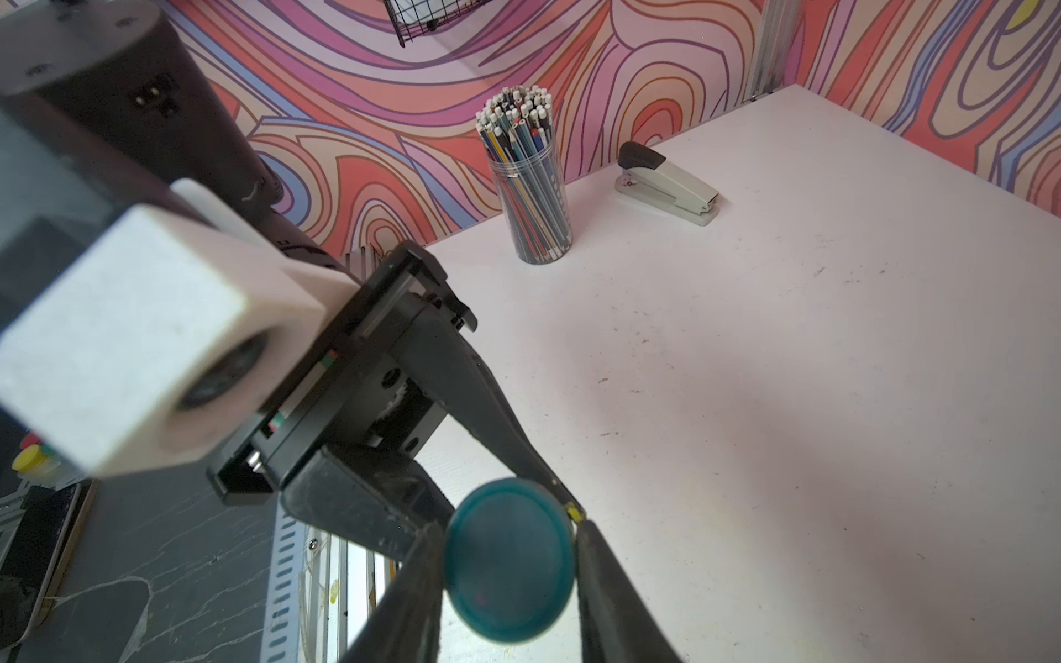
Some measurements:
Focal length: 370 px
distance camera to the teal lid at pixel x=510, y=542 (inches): 3.6
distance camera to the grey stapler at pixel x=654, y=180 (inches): 19.6
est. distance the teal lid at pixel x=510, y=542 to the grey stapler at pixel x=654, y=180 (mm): 507
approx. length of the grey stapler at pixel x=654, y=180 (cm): 14.3
